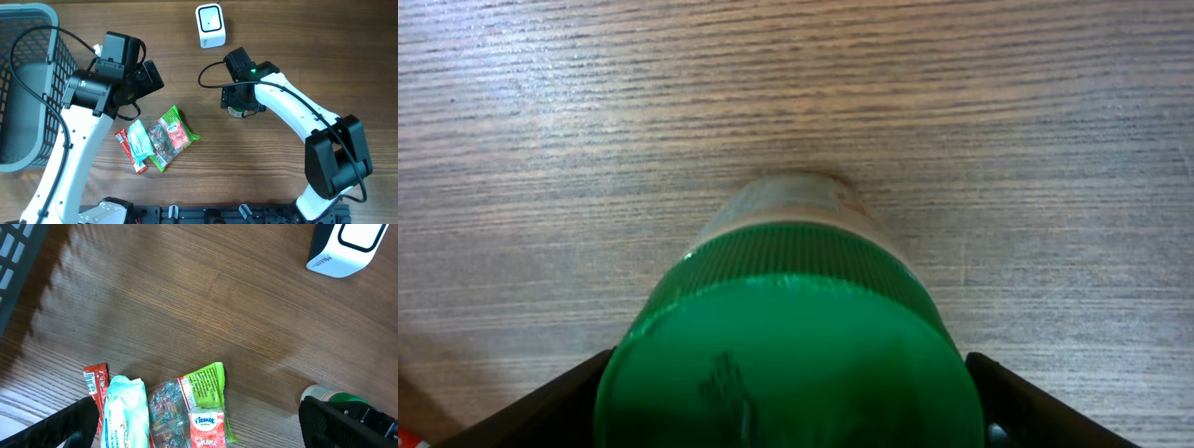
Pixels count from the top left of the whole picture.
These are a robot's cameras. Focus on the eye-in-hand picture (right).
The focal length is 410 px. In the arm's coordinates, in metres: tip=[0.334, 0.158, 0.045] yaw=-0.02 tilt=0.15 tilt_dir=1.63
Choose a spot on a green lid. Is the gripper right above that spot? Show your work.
Green lid: pixel (785, 349)
Spot straight below the gripper: (794, 274)
Error right in the image ≈ 0.000 m
Error up in the image ≈ 0.024 m (as if seen from straight overhead; perspective puts the point's pixel below the landing spot)
Image right, in the arm's axes = (cos(yaw), sin(yaw)) = (cos(-0.02), sin(-0.02)) = (1.000, -0.020)
Image up, in the arm's axes = (-sin(yaw), cos(yaw)) = (0.020, 1.000)
Move = error right × image right + error up × image up = 0.000 × (1.000, -0.020) + 0.024 × (0.020, 1.000) = (0.000, 0.024) m
Target = tip + move = (0.334, 0.158) + (0.000, 0.024) = (0.334, 0.182) m
Length of the move = √(0.000² + 0.024²) = 0.024 m
Lined up (within 0.02 m)? 0.024 ≥ 0.02, so no
